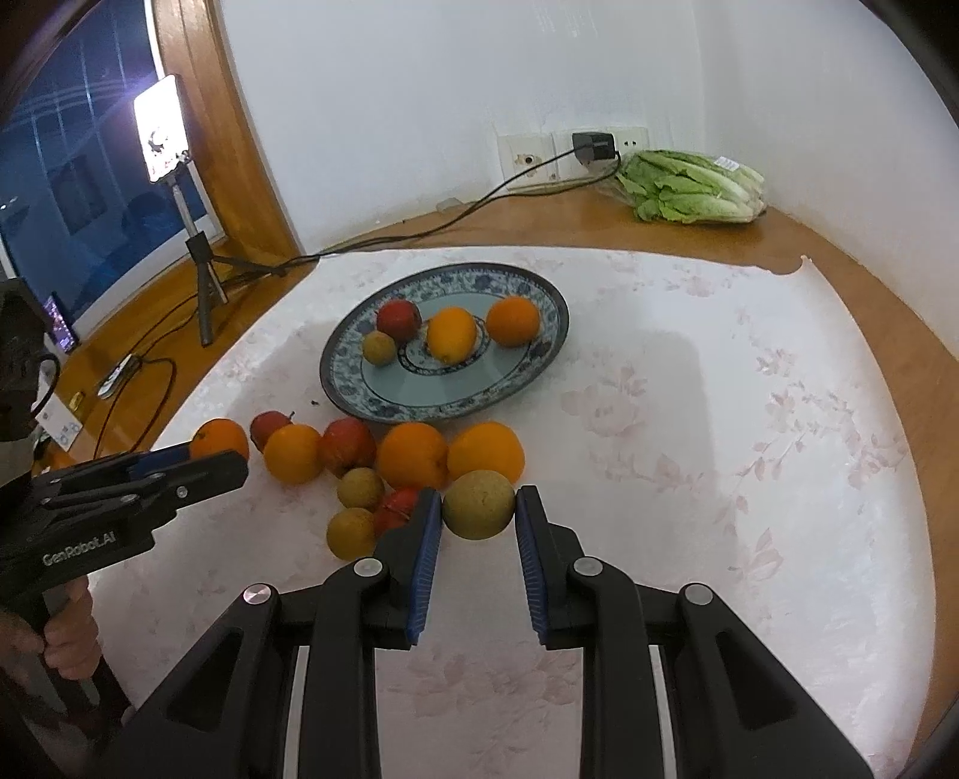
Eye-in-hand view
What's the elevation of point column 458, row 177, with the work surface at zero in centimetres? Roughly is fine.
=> 4 centimetres.
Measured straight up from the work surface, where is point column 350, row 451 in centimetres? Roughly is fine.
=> 2 centimetres.
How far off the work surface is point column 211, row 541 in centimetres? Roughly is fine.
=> 0 centimetres.
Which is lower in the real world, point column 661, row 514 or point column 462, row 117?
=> Point column 661, row 514.
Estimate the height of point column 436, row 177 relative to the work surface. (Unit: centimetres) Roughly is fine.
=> 5 centimetres.
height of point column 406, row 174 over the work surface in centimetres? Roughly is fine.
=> 6 centimetres.
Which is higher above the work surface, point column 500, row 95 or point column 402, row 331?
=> Point column 500, row 95.
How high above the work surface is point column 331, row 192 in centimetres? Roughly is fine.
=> 7 centimetres.
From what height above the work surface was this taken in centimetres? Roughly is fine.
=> 16 centimetres.
